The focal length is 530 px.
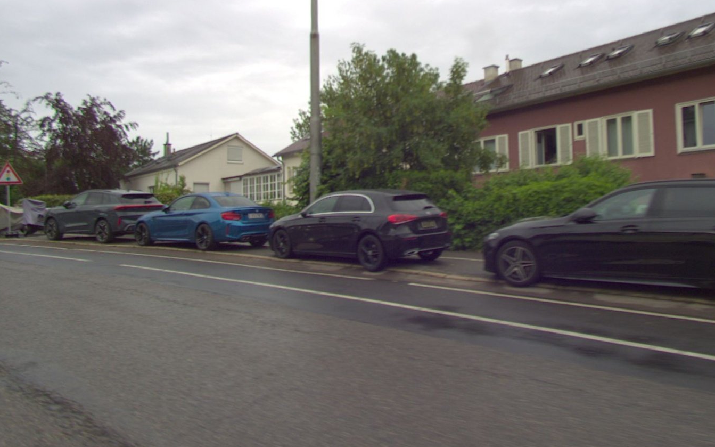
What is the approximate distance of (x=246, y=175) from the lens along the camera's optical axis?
42.6 m

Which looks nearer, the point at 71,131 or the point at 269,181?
the point at 269,181

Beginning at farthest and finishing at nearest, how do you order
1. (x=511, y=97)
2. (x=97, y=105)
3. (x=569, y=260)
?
(x=97, y=105) > (x=511, y=97) > (x=569, y=260)

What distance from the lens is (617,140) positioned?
675 inches

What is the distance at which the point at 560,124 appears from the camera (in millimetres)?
18524

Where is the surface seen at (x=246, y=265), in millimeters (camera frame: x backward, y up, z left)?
(-11631, -851, 2345)

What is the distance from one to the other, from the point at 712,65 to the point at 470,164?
24.7ft

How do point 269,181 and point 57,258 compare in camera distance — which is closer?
point 57,258

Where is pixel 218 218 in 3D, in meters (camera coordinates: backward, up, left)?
(-12.96, 0.14, 3.30)

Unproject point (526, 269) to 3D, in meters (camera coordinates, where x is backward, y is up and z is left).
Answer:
(-7.46, -0.63, -2.41)

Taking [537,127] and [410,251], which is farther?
[537,127]

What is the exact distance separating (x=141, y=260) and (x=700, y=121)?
15629 millimetres

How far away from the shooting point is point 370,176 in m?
14.2

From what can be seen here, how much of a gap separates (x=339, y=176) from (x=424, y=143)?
8.66 feet

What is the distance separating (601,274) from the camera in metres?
6.78

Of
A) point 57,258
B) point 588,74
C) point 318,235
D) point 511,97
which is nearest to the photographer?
point 318,235

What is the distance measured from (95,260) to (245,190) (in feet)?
85.4

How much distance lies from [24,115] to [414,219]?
195ft

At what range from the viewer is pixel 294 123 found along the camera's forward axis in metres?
45.3

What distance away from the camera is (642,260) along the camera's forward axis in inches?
251

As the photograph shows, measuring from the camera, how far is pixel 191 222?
13424 mm

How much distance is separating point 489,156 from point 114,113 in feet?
126

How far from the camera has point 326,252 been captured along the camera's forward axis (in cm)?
1048
